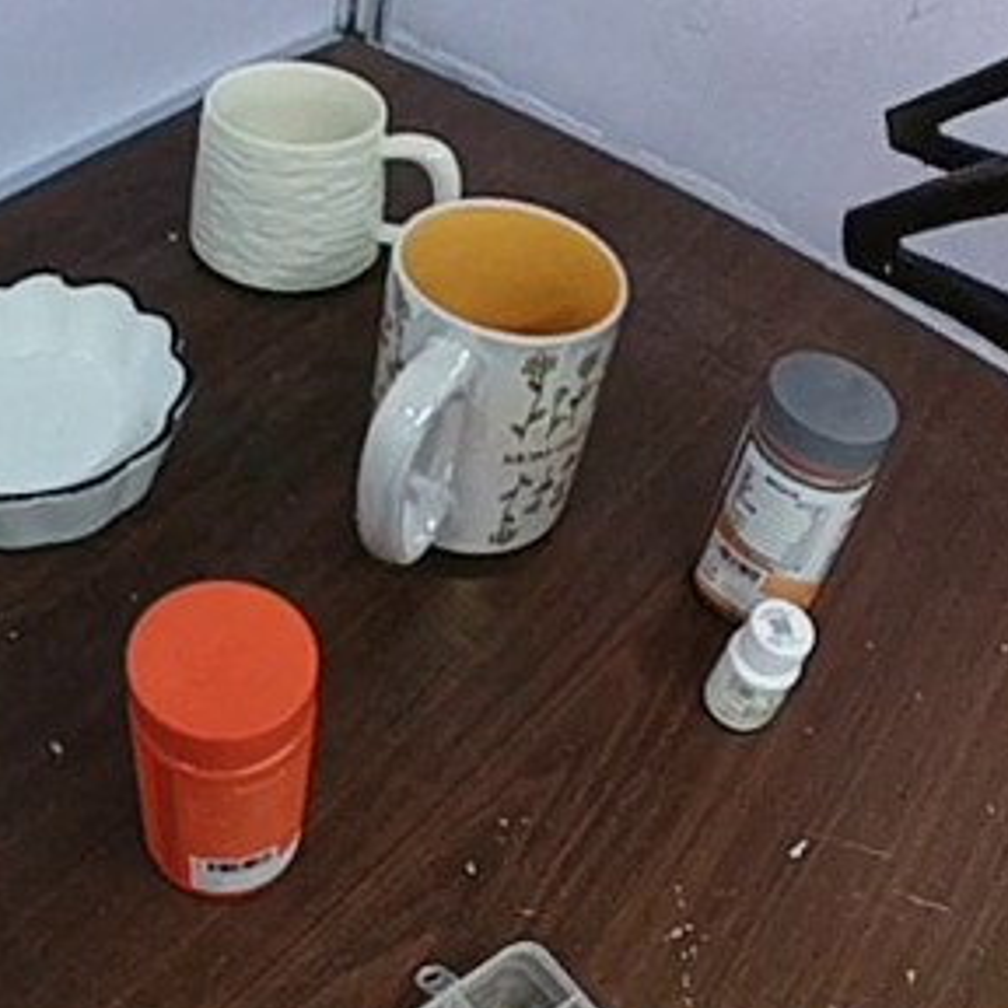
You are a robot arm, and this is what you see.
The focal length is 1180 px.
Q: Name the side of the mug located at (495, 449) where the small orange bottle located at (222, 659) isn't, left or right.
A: right
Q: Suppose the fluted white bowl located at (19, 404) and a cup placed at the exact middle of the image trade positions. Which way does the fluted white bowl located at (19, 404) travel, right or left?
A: right
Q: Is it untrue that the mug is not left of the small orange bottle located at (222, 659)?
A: no
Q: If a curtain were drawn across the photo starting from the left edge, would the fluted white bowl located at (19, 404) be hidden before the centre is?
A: yes
